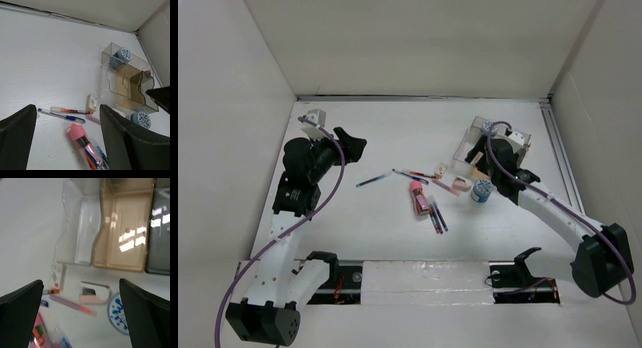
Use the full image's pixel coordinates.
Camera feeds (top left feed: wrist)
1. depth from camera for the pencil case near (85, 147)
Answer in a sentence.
The distance between the lens and the pencil case near (85, 147) is 41.9 centimetres.
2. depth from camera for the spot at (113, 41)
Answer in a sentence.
The distance between the lens and the spot at (113, 41) is 77.8 centimetres.
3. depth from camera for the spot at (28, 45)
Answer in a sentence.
The distance between the lens and the spot at (28, 45) is 51.0 centimetres.
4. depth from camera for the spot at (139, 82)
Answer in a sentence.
The distance between the lens and the spot at (139, 82) is 65.2 centimetres.
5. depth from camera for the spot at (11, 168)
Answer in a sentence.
The distance between the lens and the spot at (11, 168) is 8.7 centimetres.
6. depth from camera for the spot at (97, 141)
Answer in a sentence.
The distance between the lens and the spot at (97, 141) is 49.2 centimetres.
